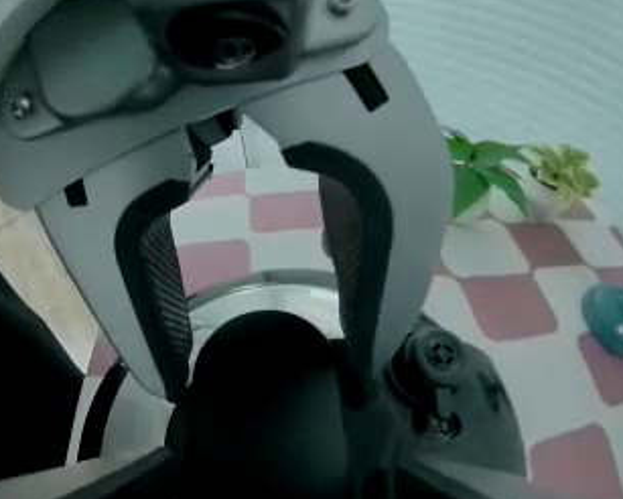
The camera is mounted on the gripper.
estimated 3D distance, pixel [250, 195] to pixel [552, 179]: 314 millimetres
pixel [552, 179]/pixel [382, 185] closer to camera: Pixel [382, 185]
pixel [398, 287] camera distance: 109 millimetres
